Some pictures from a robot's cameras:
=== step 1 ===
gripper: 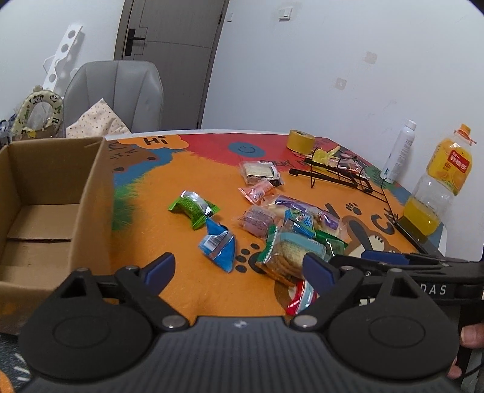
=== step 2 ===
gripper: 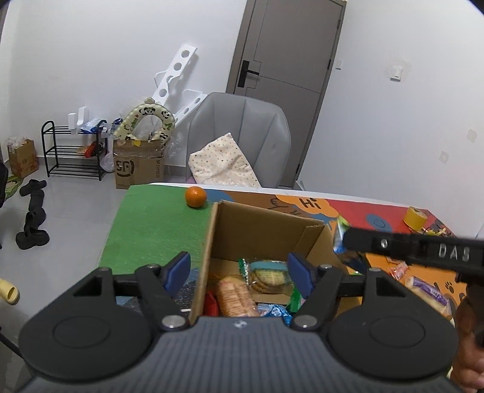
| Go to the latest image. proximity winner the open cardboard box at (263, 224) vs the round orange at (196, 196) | The open cardboard box. |
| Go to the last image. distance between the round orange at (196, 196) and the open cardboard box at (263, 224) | 18 centimeters. |
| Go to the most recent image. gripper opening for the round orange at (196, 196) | 4 centimeters. |
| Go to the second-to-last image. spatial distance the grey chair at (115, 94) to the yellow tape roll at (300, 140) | 85 centimeters. |
